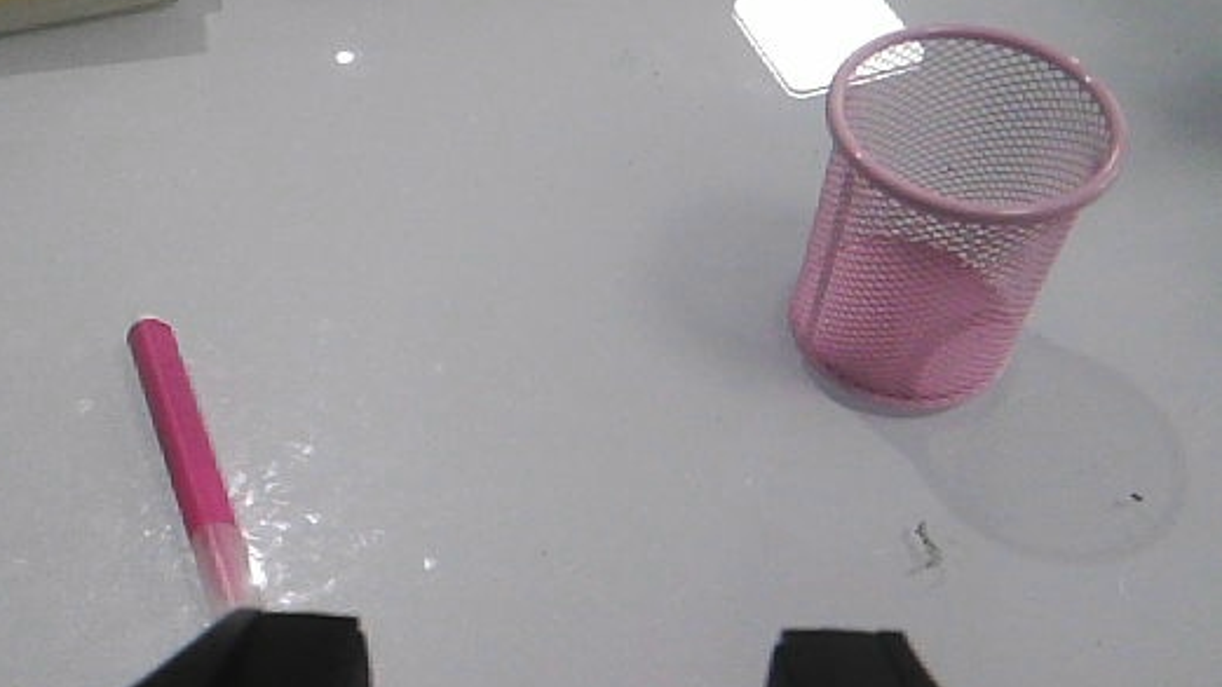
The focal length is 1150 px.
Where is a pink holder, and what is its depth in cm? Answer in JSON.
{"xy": [976, 137], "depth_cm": 38.9}
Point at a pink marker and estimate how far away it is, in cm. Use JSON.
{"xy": [205, 505], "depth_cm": 36.5}
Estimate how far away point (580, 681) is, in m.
0.347
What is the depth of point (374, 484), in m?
0.386
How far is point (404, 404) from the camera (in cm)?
40.6
